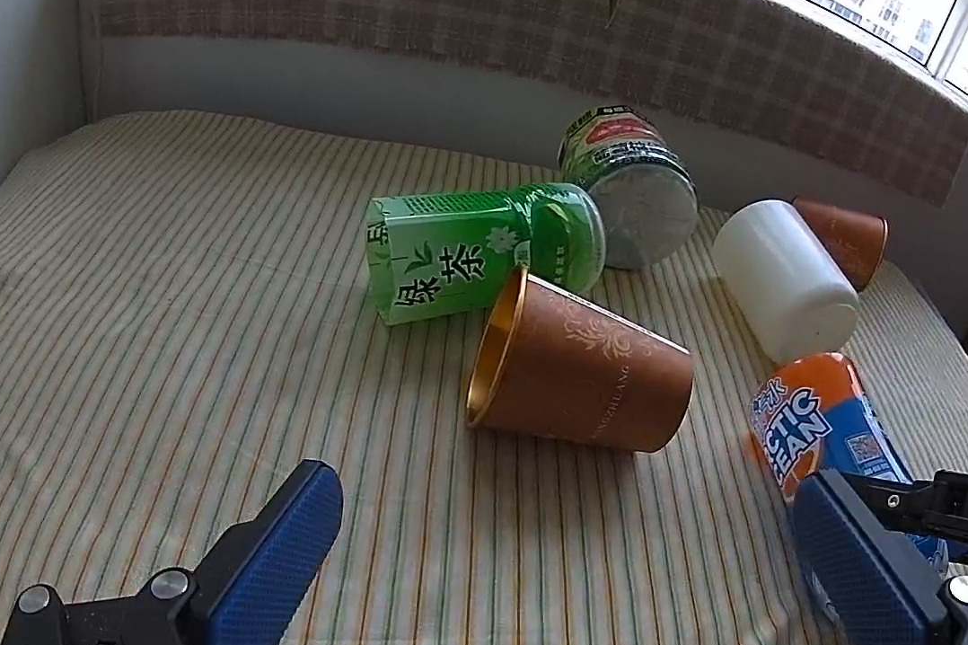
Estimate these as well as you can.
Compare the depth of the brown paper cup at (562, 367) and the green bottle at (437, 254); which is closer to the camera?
The nearer one is the brown paper cup.
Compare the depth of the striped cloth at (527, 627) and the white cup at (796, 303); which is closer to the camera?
The nearer one is the striped cloth.
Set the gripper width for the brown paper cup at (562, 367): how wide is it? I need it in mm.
It's about 55 mm across.
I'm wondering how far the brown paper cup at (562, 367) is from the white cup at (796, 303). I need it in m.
Straight line: 0.171 m.
